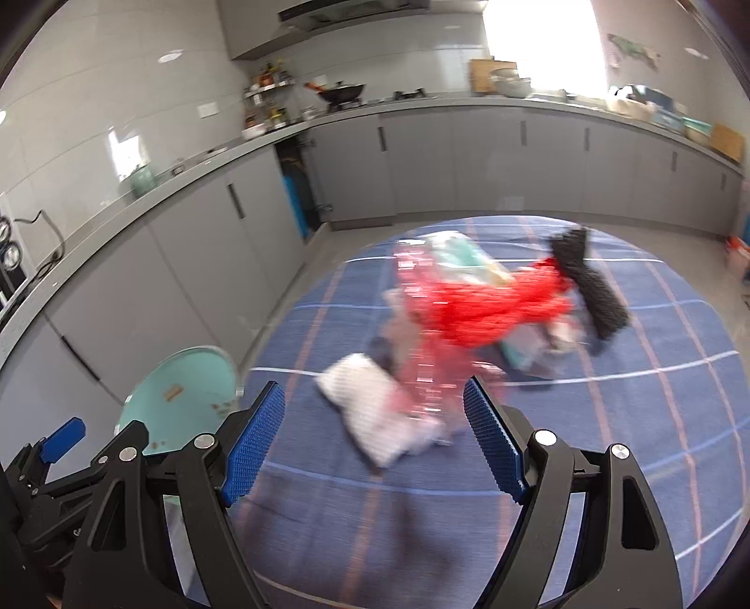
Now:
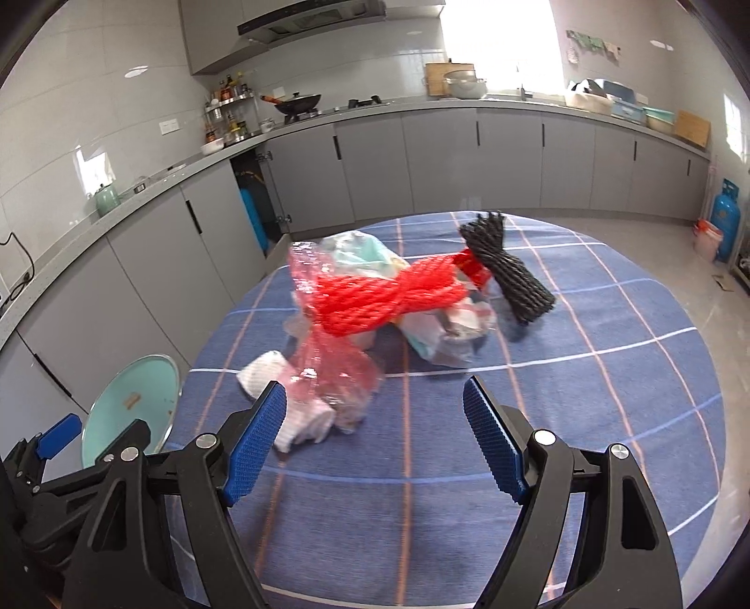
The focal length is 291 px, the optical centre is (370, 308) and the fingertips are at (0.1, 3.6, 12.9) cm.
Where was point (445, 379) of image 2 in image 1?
[532, 390]
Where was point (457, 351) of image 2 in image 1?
[552, 363]
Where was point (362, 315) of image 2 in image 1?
[487, 327]
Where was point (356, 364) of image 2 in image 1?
[467, 374]
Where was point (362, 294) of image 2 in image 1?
[487, 304]
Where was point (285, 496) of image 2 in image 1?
[378, 513]
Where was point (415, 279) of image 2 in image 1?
[529, 292]
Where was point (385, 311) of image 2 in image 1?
[506, 323]
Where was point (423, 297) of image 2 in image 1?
[533, 310]
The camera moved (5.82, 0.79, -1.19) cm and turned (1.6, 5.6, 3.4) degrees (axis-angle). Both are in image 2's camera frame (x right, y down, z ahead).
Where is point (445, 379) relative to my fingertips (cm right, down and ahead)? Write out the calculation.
In image 1: (532, 390)
Lens distortion: too large to triangulate
Depth ~ 22.7 cm
Right of the camera ~ 6.1 cm
Down from the camera ~ 5.9 cm
Offset = (right, down, depth) - fingertips = (6.1, 5.9, 22.7) - (0.1, 3.6, 12.9) = (6.0, 2.3, 9.8) cm
Between the fingers? no
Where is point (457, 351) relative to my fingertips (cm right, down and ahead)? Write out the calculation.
In image 1: (552, 363)
Lens distortion: too large to triangulate
Depth ~ 21.2 cm
Right of the camera ~ 6.6 cm
Down from the camera ~ 3.3 cm
Offset = (right, down, depth) - fingertips = (6.6, 3.3, 21.2) - (0.1, 3.6, 12.9) = (6.5, -0.3, 8.3) cm
Between the fingers? no
